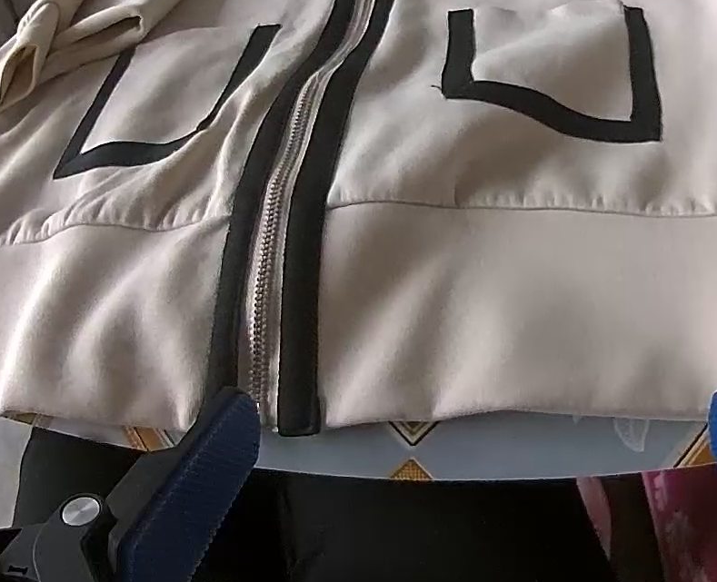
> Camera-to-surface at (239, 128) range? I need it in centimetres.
About 25.9 centimetres.
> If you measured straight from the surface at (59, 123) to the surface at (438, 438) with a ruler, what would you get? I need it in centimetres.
About 30.4 centimetres.
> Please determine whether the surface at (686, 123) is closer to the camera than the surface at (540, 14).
Yes.
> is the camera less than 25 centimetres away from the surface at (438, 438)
Yes.
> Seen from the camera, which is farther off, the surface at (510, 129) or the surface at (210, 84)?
The surface at (210, 84).
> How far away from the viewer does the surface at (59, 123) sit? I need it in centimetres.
About 31.9 centimetres.
